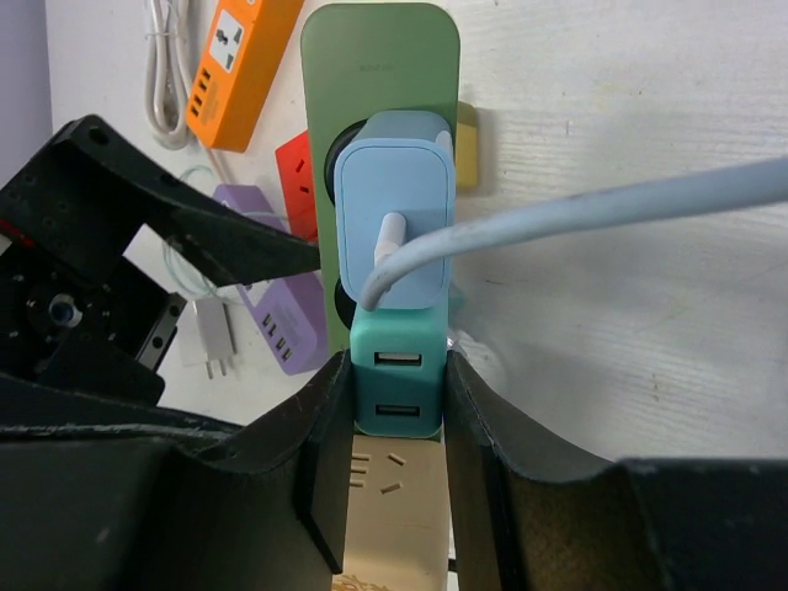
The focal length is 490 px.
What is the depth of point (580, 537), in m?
0.040
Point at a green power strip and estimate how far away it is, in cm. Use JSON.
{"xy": [373, 58], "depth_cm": 13.5}
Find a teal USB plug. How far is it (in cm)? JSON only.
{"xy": [398, 345], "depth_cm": 12.7}
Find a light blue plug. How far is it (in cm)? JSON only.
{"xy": [395, 166], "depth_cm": 11.3}
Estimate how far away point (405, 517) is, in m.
0.168
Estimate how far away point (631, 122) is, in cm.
21.9
